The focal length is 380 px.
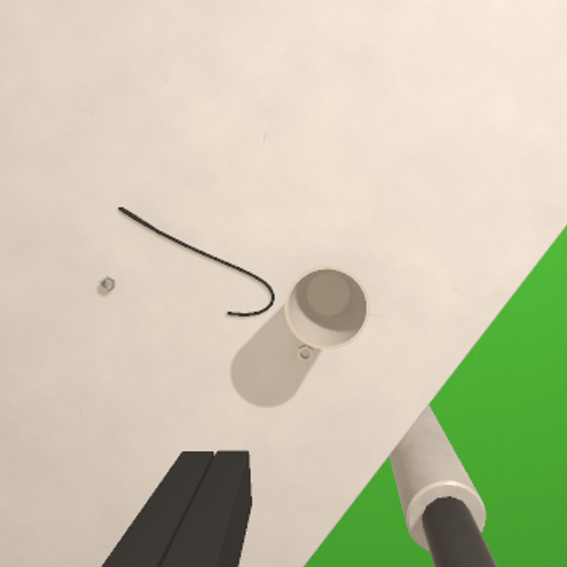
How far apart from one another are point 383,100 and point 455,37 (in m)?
0.094

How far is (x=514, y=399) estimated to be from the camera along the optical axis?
1307 mm

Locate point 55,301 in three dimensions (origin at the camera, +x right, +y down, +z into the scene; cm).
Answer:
(-24.0, 1.8, 45.7)

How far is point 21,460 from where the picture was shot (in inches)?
19.23

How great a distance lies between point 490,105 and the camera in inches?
14.38

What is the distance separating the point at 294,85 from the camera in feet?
1.283

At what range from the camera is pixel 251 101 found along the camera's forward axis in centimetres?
39.9

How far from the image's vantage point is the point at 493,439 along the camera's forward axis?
133.7cm

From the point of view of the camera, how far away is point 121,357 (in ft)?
1.495

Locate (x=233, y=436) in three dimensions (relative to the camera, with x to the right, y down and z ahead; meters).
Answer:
(-0.051, 0.172, 0.451)

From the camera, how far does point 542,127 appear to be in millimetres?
361
